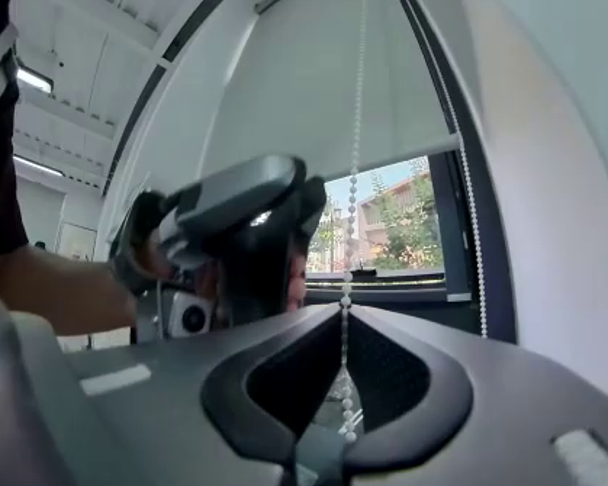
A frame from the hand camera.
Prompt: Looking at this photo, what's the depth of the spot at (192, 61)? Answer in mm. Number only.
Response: 624

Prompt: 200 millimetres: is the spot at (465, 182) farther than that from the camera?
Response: Yes.

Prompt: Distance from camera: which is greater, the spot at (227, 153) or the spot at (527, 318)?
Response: spot at (227, 153)

